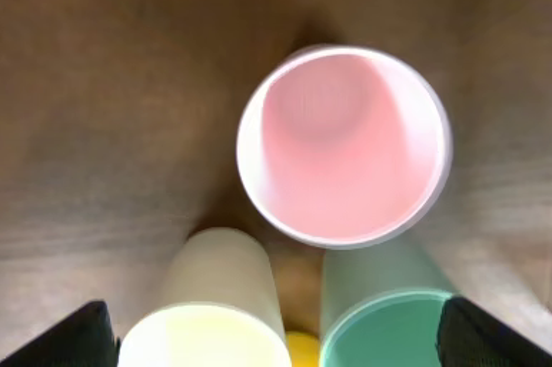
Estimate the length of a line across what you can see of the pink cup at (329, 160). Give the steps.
True size ≈ 7.5 cm
Endpoints: (270, 221), (416, 74)
Size in pixels = √((416 - 270)² + (221 - 74)²) = 207 px
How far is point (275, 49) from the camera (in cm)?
23.6
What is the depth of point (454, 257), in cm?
28.3
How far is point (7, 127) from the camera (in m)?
0.25
